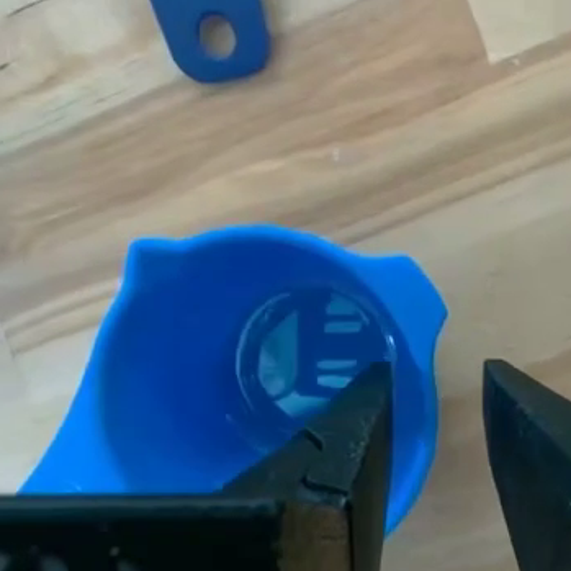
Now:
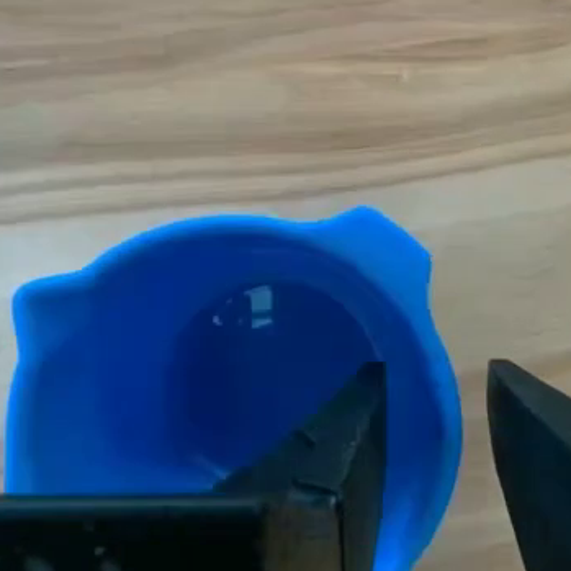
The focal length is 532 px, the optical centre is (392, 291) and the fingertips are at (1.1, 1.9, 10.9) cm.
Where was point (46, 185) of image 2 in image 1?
[85, 301]
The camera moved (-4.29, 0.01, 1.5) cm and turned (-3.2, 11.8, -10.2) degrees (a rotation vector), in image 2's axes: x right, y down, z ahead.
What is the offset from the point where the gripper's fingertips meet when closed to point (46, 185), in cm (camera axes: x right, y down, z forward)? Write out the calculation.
Same point in image 1: (85, 301)
Lens distortion: small
With the camera's turn undone = (85, 301) rotated by (3.2, -11.8, 10.2) degrees = (-78, 196)
Parallax in x = -78 − 46 = -124 px
Pixels from centre = -78 − 392 = -470 px
Depth = (focal length × move right − pixels from centre × move ahead) ÷ parallax = (532 × (-4.29) − (-470) × 1.5) ÷ (-124) = (-2282.28 − (-705)) ÷ (-124) = -1577.28 ÷ (-124) = 12.7 cm
Right of the camera ≈ -8.4 cm
Down from the camera ≈ -2.6 cm
Offset = (right, down, depth) − fingertips = (-8.4, -2.6, 12.7) − (1.1, 1.9, 10.9) = (-9.5, -4.5, 1.8) cm
Between the fingers? no
